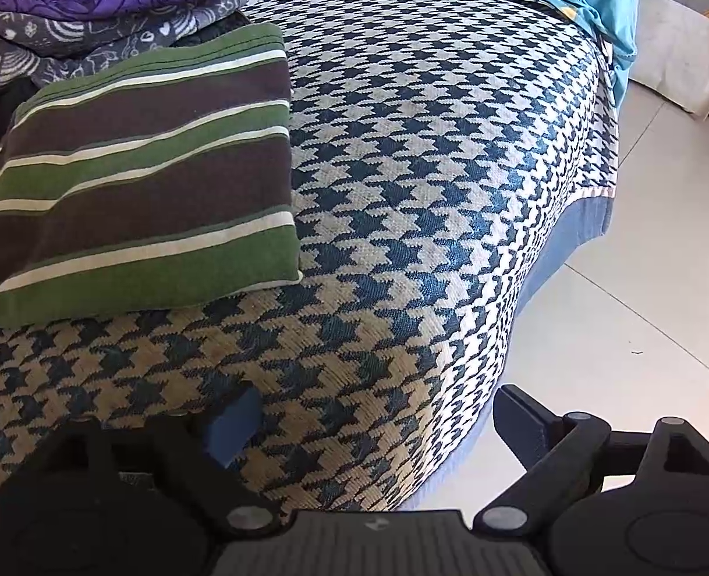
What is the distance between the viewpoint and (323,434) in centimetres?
16.7

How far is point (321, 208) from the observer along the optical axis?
205mm

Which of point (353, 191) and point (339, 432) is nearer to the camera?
point (339, 432)

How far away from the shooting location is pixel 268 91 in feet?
0.705

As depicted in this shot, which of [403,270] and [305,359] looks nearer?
[305,359]

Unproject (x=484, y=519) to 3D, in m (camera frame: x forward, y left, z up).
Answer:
(0.056, -0.019, -0.035)

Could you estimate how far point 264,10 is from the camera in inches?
14.50

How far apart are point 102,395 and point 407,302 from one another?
0.140 meters

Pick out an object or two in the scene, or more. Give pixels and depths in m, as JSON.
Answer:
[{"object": "houndstooth bed cover", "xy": [431, 174], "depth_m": 0.223}, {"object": "grey patterned cloth", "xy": [81, 36], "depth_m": 0.257}]

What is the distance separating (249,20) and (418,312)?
33.0 cm

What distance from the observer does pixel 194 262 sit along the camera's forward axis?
166 mm

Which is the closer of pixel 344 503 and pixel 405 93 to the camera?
pixel 344 503

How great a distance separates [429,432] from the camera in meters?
0.230

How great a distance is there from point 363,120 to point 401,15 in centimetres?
17.4

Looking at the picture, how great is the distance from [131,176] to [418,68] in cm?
20.0

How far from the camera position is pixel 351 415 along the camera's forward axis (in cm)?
17.4

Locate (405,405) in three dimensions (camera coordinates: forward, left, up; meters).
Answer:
(0.193, -0.023, -0.054)

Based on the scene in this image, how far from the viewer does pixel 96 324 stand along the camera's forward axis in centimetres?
17.4
